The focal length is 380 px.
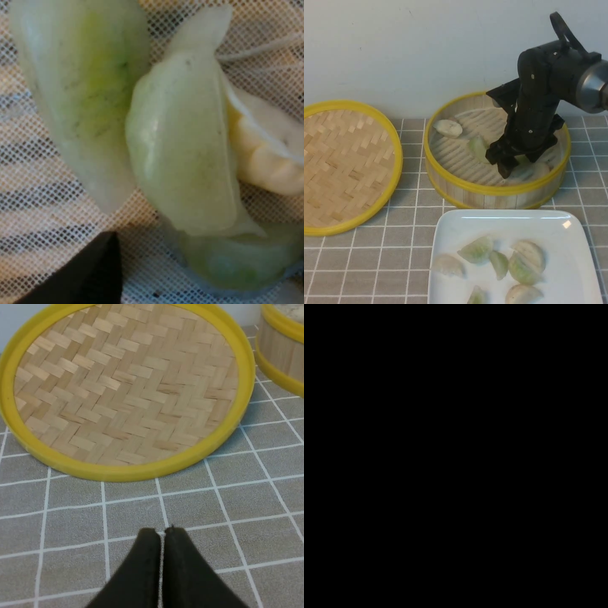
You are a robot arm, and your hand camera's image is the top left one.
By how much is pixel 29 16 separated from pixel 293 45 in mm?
66

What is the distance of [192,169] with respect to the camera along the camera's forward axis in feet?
0.28

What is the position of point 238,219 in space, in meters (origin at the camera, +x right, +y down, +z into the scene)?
(0.021, 0.017, 0.092)

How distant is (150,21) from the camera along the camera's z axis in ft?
0.34

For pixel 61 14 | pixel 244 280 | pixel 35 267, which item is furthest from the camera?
pixel 35 267

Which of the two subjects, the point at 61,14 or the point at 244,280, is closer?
the point at 61,14

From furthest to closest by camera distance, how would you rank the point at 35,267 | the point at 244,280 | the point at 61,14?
the point at 35,267 → the point at 244,280 → the point at 61,14

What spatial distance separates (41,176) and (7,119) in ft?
0.06

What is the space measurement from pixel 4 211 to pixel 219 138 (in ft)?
0.23

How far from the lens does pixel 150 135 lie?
82mm

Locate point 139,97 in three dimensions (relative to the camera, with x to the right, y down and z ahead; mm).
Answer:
(-3, -12, 83)

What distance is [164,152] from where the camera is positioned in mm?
83

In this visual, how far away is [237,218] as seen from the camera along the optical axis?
9.2cm

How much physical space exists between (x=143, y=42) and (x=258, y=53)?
0.03m

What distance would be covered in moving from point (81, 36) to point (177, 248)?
0.06 metres

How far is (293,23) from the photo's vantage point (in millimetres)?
100

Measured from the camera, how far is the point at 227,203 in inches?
3.53

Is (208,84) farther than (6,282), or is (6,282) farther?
(6,282)

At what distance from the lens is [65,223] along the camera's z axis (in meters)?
0.12

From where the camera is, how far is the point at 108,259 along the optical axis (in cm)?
9.8

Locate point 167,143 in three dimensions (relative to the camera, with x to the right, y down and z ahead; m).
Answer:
(0.003, -0.002, 0.082)

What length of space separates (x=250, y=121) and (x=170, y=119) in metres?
0.02

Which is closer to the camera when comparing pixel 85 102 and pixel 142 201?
pixel 85 102
